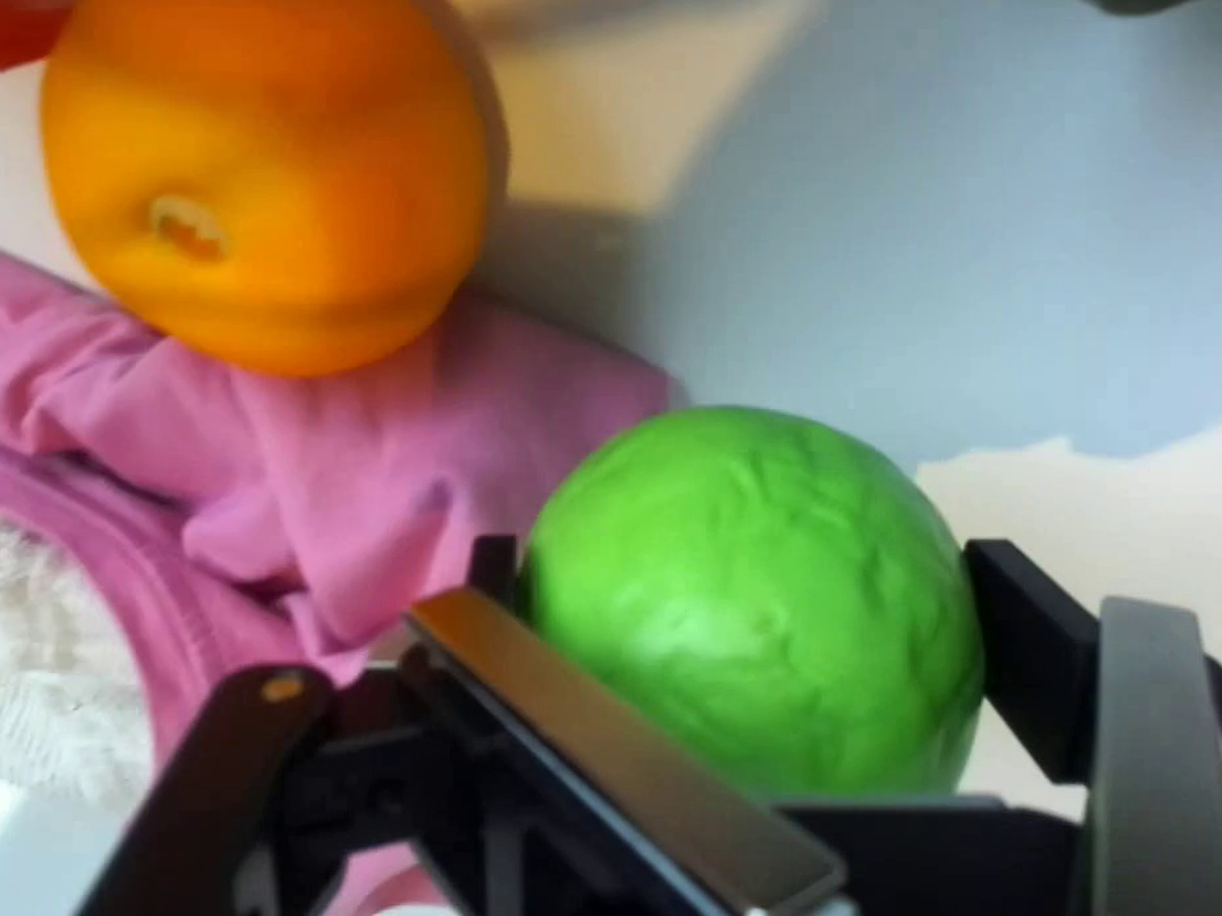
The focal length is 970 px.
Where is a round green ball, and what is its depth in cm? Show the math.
Pixel: (748, 577)
Edges: (593, 455), (970, 742)
Apparent size = sqrt((970 - 593)^2 + (742 - 455)^2) = 474 px
Real size ≈ 6.5 cm
Distance = focal length * real size / apparent size = 970 * 6.5 / 474 = 13.3 cm
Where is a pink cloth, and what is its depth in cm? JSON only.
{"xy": [261, 504], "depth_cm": 21.4}
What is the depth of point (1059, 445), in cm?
20.9
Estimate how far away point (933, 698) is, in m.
0.12
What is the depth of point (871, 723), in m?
0.12
